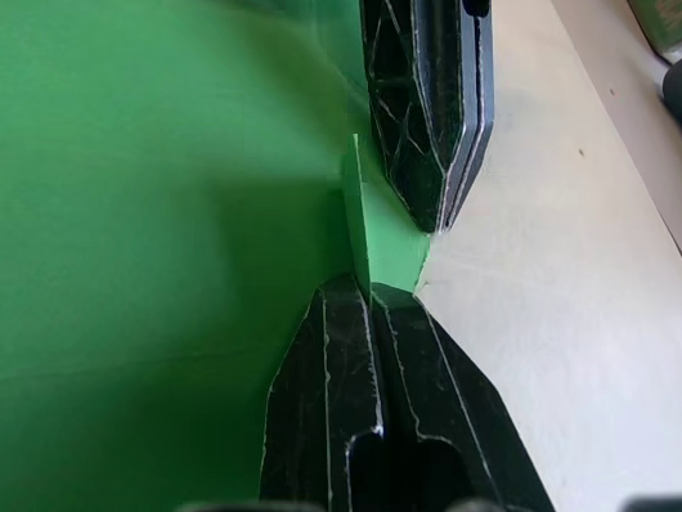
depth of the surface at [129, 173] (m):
0.089
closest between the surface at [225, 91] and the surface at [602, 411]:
surface at [225, 91]
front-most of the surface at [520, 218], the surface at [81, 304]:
surface at [81, 304]
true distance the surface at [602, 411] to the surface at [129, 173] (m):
0.130
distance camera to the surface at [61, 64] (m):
0.089
